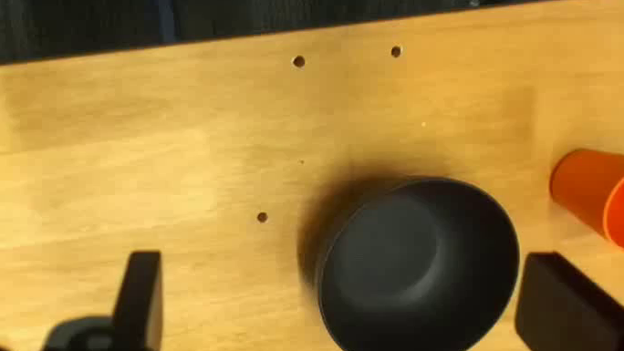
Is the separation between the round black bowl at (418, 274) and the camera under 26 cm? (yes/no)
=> no
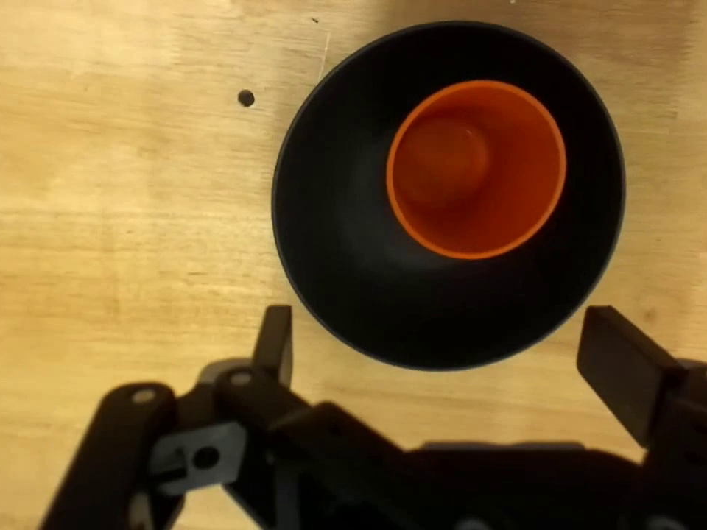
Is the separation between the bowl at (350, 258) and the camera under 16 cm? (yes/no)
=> no
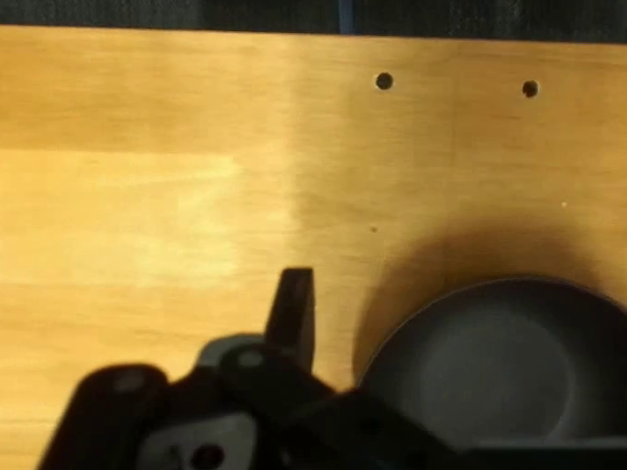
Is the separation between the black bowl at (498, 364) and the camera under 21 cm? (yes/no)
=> no
